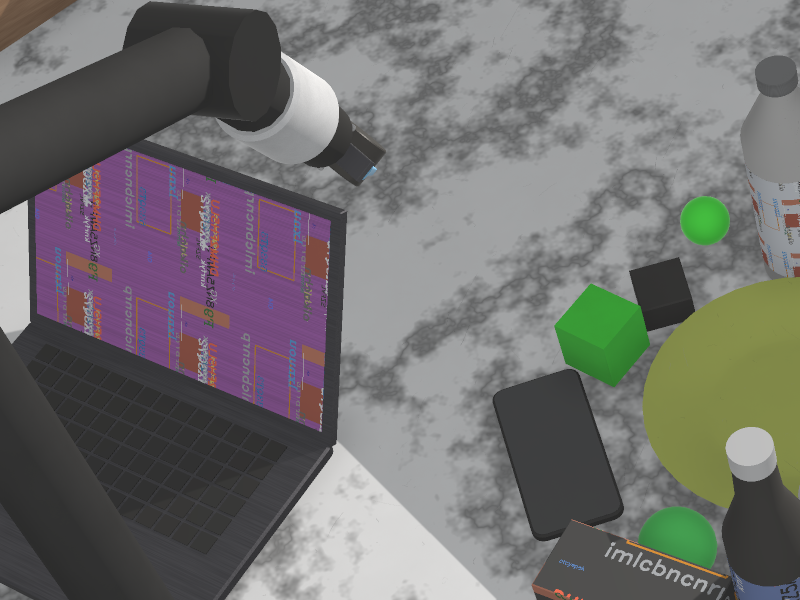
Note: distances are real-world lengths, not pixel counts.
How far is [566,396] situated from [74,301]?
17.11 inches

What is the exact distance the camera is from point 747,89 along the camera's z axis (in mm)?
1947

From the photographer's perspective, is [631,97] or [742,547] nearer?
[742,547]

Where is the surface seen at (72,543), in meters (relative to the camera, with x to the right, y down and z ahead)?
(-0.182, 0.135, 1.266)

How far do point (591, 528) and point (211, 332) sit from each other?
38.8 centimetres

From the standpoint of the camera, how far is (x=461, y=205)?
194.1cm

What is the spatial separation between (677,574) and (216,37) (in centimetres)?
50.8

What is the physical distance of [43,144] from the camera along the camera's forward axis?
1.18m

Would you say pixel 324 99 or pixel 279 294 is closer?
pixel 324 99

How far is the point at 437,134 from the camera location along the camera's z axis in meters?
2.00

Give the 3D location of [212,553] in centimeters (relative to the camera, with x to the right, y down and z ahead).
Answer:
(-14.4, 19.5, 175.4)

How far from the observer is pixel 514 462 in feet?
5.72

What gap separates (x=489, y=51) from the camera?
2.05 m

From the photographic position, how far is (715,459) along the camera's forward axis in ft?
5.58

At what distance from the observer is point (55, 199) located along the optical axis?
1890mm

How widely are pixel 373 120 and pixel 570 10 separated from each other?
0.21m

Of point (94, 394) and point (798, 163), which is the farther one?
point (94, 394)
